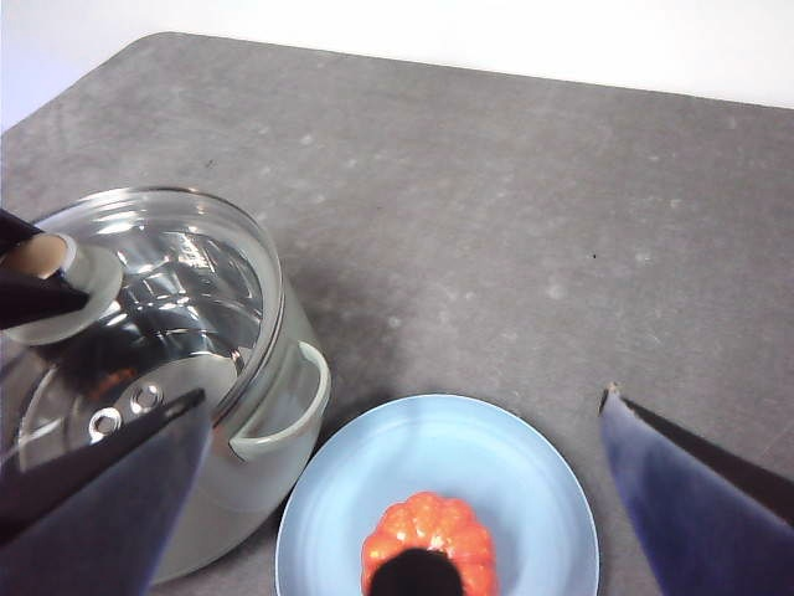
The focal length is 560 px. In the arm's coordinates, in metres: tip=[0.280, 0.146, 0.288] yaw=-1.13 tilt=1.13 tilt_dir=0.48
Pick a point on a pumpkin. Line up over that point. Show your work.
Pumpkin: pixel (431, 522)
Spot straight below the gripper: (424, 567)
Error right in the image ≈ 0.001 m
Error up in the image ≈ 0.057 m
Image right, in the arm's axes = (cos(yaw), sin(yaw)) = (cos(-1.13), sin(-1.13)) = (0.427, -0.904)
Image up, in the arm's axes = (-sin(yaw), cos(yaw)) = (0.904, 0.427)
Move = error right × image right + error up × image up = 0.001 × (0.427, -0.904) + 0.057 × (0.904, 0.427) = (0.052, 0.023) m
Target = tip + move = (0.280, 0.146) + (0.052, 0.023) = (0.332, 0.169) m
Length of the move = √(0.052² + 0.023²) = 0.057 m
Lined up before moving (within 0.02 m)? 0.057 ≥ 0.02, so no
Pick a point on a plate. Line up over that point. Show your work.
Plate: pixel (453, 446)
Spot straight below the gripper: (424, 567)
Error right in the image ≈ 0.018 m
Error up in the image ≈ 0.130 m
Image right, in the arm's axes = (cos(yaw), sin(yaw)) = (cos(-1.13), sin(-1.13)) = (0.427, -0.904)
Image up, in the arm's axes = (-sin(yaw), cos(yaw)) = (0.904, 0.427)
Move = error right × image right + error up × image up = 0.018 × (0.427, -0.904) + 0.130 × (0.904, 0.427) = (0.125, 0.039) m
Target = tip + move = (0.280, 0.146) + (0.125, 0.039) = (0.405, 0.185) m
Length of the move = √(0.125² + 0.039²) = 0.131 m
Lined up before moving (within 0.02 m)? 0.131 ≥ 0.02, so no
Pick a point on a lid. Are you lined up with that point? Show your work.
Lid: pixel (191, 319)
Spot straight below the gripper: (424, 567)
Error right in the image ≈ -0.189 m
Error up in the image ≈ 0.227 m
Image right, in the arm's axes = (cos(yaw), sin(yaw)) = (cos(-1.13), sin(-1.13)) = (0.427, -0.904)
Image up, in the arm's axes = (-sin(yaw), cos(yaw)) = (0.904, 0.427)
Move = error right × image right + error up × image up = -0.189 × (0.427, -0.904) + 0.227 × (0.904, 0.427) = (0.125, 0.268) m
Target = tip + move = (0.280, 0.146) + (0.125, 0.268) = (0.405, 0.414) m
Length of the move = √(0.125² + 0.268²) = 0.296 m
Lined up (within 0.02 m)? 0.296 ≥ 0.02, so no
